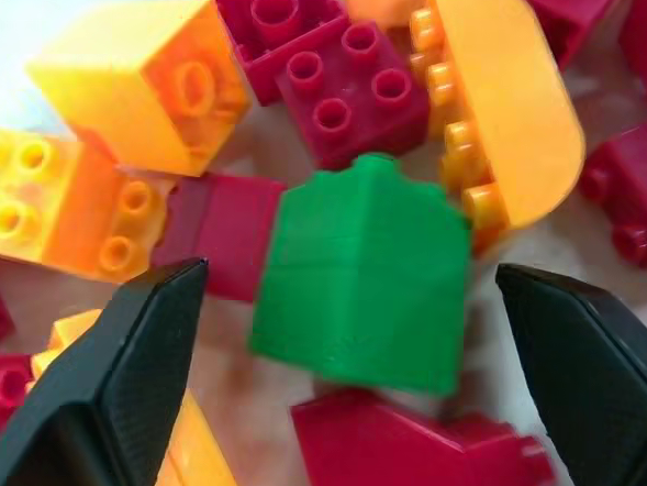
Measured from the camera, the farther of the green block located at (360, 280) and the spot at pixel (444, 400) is the spot at pixel (444, 400).
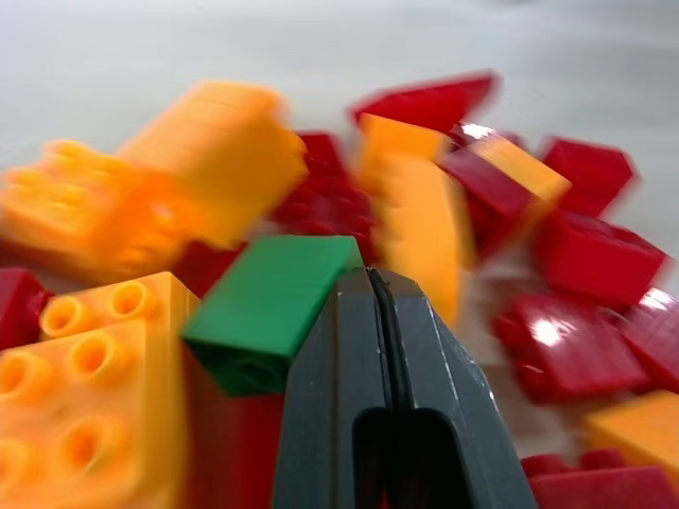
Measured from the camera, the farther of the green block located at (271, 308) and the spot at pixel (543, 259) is the spot at pixel (543, 259).
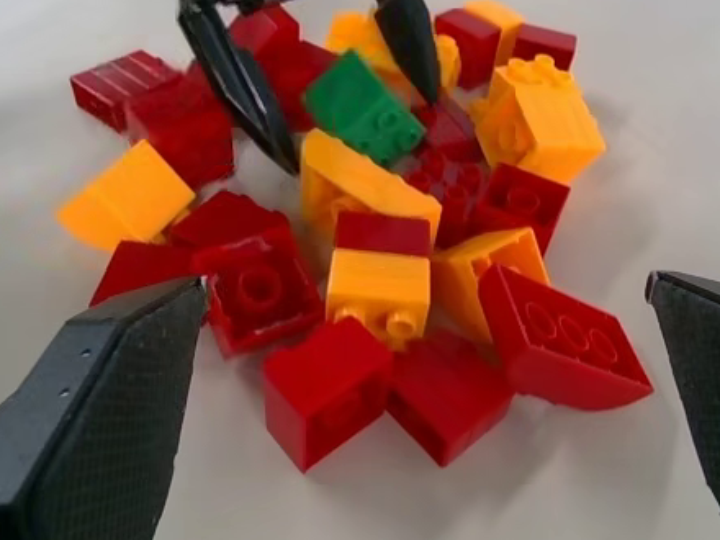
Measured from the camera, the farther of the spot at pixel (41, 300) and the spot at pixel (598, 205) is the spot at pixel (598, 205).
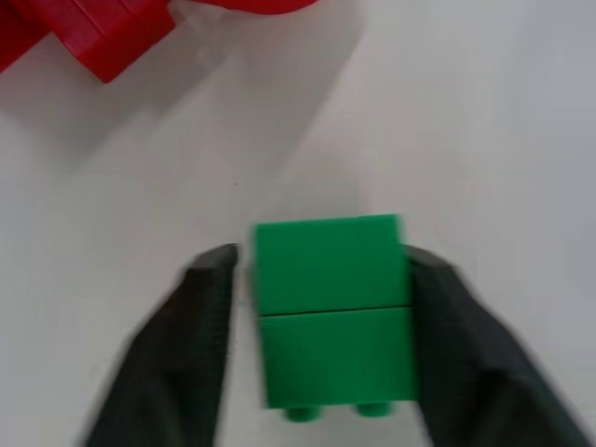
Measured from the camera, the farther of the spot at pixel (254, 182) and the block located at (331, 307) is the spot at pixel (254, 182).
